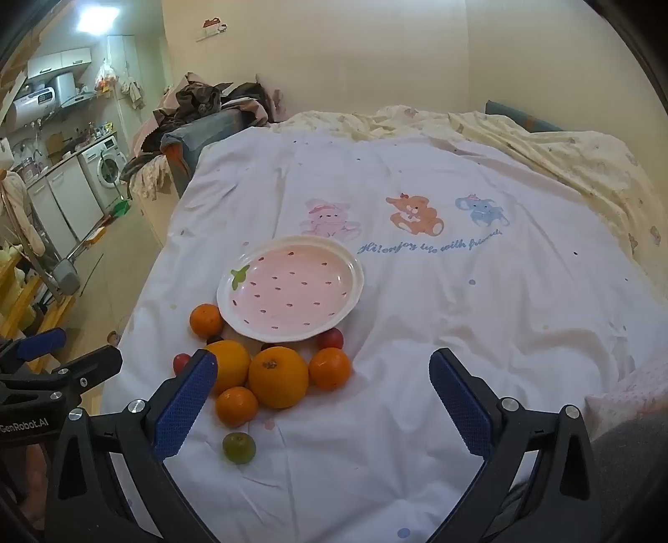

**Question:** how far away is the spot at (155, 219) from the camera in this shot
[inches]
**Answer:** 35.3 inches

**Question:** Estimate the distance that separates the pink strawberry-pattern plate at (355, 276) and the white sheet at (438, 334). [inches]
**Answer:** 5.3 inches

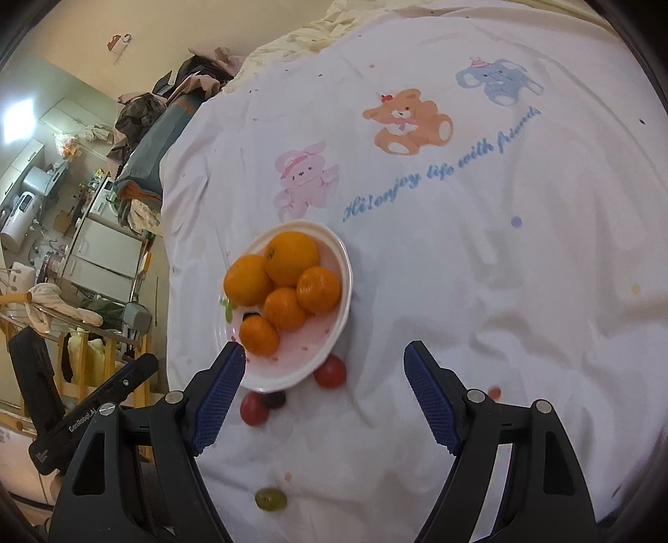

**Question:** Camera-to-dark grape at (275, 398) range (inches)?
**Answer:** 9.5 inches

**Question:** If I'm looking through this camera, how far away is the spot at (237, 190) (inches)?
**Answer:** 16.5 inches

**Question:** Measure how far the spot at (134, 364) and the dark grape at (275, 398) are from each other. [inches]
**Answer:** 5.6 inches

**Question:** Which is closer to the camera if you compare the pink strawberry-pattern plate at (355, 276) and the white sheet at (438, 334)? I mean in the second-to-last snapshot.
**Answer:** the white sheet

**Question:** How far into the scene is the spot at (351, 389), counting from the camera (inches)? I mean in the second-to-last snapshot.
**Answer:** 9.4 inches

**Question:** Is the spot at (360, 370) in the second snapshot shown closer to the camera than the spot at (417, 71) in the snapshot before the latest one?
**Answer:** yes

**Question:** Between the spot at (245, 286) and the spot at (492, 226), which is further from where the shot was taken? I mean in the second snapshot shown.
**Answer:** the spot at (245, 286)

